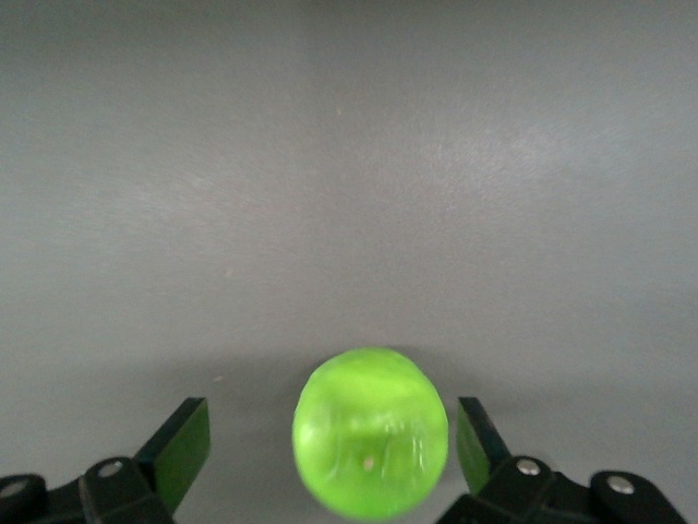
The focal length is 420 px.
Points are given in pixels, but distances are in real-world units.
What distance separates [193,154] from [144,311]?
0.324 feet

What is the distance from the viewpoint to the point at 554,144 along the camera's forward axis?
23.8cm

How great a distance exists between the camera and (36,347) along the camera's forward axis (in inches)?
10.12

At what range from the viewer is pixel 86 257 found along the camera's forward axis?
0.26 metres

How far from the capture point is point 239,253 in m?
0.25

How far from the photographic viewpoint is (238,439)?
0.25 metres

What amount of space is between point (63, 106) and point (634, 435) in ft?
1.27

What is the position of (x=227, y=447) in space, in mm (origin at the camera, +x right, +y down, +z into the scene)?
(-74, 109, 249)

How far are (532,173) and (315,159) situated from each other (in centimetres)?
12.4

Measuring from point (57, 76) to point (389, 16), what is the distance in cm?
20.5

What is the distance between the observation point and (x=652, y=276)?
234 mm

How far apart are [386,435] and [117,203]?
20.6cm

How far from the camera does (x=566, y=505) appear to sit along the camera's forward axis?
97 millimetres

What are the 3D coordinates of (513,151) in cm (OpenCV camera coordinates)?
(9.2, -6.4, 23.9)

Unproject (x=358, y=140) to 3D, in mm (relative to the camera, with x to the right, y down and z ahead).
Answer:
(4, -71, 245)

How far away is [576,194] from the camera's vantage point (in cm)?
23.7

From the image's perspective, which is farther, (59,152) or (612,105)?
(59,152)

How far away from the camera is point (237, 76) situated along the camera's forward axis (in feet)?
0.82

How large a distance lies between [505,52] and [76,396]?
1.071 feet

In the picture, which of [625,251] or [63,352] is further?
[63,352]
